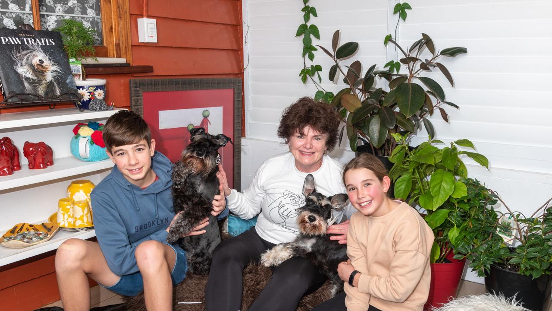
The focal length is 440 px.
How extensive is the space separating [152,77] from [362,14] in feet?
5.20

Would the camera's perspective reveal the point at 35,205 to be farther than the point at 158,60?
No

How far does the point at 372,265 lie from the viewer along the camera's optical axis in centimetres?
194

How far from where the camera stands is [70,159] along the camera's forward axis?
2594 millimetres

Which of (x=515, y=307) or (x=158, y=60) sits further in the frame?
(x=158, y=60)

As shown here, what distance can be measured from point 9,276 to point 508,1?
3379mm

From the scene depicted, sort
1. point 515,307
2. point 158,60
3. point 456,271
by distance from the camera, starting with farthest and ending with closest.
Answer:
point 158,60
point 456,271
point 515,307

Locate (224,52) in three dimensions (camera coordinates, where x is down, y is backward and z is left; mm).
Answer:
(-860, -3662, 436)

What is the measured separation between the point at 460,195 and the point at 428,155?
27 centimetres

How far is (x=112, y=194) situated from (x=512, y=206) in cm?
241

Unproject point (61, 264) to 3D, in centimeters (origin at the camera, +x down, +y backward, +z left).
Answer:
(49, -197, 97)

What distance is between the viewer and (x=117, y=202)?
85.0 inches

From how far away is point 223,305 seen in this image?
2.04m

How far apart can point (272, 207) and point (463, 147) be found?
4.67 ft

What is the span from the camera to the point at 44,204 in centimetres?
262

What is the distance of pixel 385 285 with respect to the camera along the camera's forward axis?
1.83 m

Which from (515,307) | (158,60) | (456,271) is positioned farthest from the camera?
(158,60)

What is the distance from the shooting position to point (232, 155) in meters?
3.78

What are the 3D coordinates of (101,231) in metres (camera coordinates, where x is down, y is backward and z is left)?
(0.36, -2.07, 0.83)

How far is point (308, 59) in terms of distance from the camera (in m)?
3.49

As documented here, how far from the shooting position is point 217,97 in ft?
11.7

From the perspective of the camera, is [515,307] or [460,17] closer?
[515,307]

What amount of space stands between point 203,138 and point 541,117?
2.05 metres
